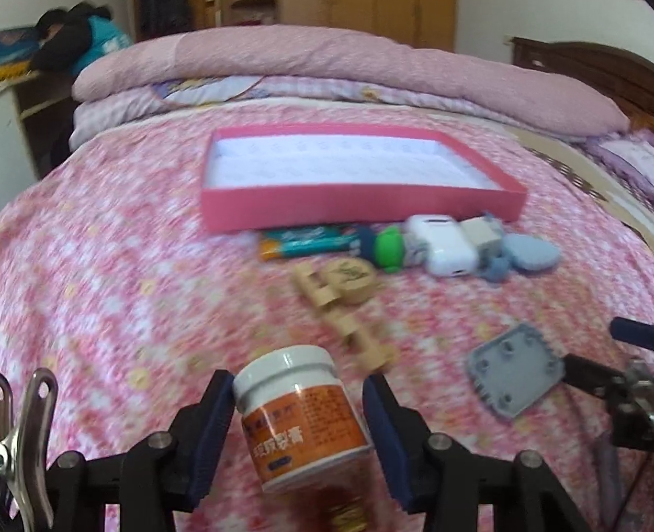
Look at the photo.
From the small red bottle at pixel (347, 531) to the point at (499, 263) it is 19.0 cm.
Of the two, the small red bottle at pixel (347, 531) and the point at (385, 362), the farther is the point at (385, 362).
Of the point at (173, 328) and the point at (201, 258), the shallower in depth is the point at (173, 328).
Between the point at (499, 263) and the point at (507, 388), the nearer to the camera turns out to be the point at (507, 388).
